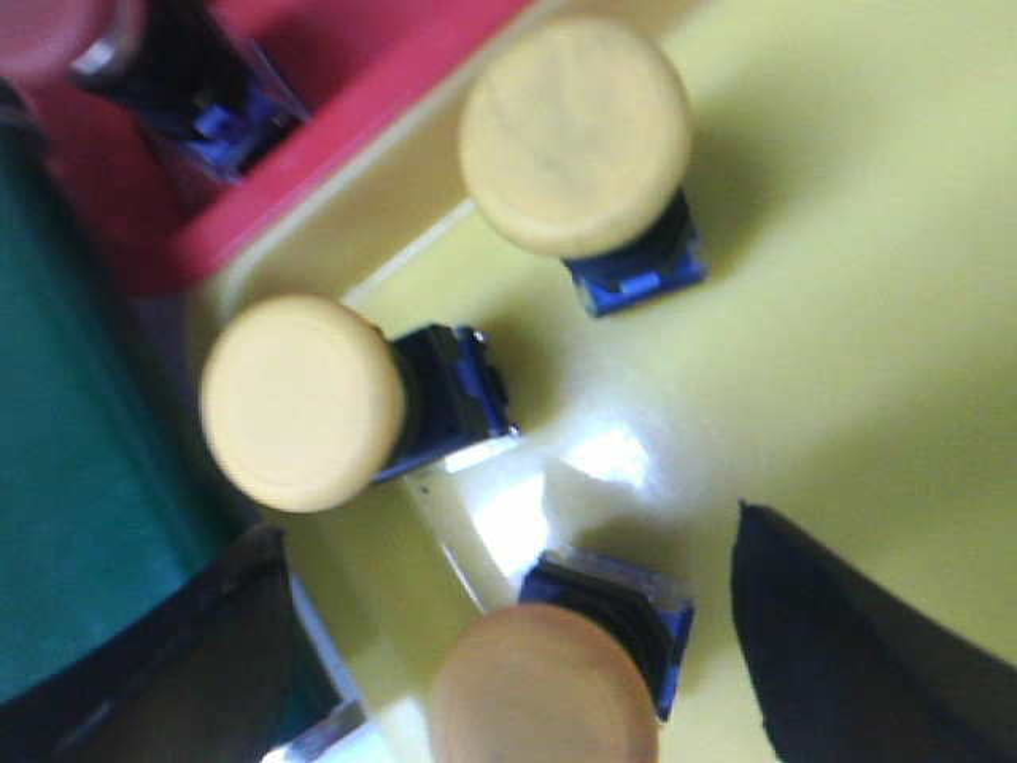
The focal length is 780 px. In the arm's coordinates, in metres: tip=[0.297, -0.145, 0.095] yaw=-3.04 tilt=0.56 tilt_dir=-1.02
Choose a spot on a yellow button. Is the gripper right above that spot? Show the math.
Yellow button: at (302, 385)
Going straight down, the gripper lands at: (614, 533)
Error right in the image ≈ -0.041 m
Error up in the image ≈ 0.031 m
Image right, in the arm's axes = (cos(yaw), sin(yaw)) = (cos(-3.04), sin(-3.04)) = (-0.995, -0.101)
Image up, in the arm's axes = (-sin(yaw), cos(yaw)) = (0.101, -0.995)
Move = error right × image right + error up × image up = -0.041 × (-0.995, -0.101) + 0.031 × (0.101, -0.995) = (0.044, -0.027) m
Goal = tip + move = (0.297, -0.145) + (0.044, -0.027) = (0.341, -0.172) m
Length of the move = √(0.044² + (-0.027)²) = 0.052 m
Lined up (within 0.02 m)? 0.052 ≥ 0.02, so no
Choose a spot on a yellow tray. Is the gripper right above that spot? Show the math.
Yellow tray: at (831, 382)
Going straight down, the gripper lands at: (614, 533)
Error right in the image ≈ 0.053 m
Error up in the image ≈ 0.036 m
Image right, in the arm's axes = (cos(yaw), sin(yaw)) = (cos(-3.04), sin(-3.04)) = (-0.995, -0.101)
Image up, in the arm's axes = (-sin(yaw), cos(yaw)) = (0.101, -0.995)
Move = error right × image right + error up × image up = 0.053 × (-0.995, -0.101) + 0.036 × (0.101, -0.995) = (-0.049, -0.041) m
Goal = tip + move = (0.297, -0.145) + (-0.049, -0.041) = (0.248, -0.186) m
Length of the move = √((-0.049)² + (-0.041)²) = 0.064 m
Lined up (within 0.02 m)? 0.064 ≥ 0.02, so no
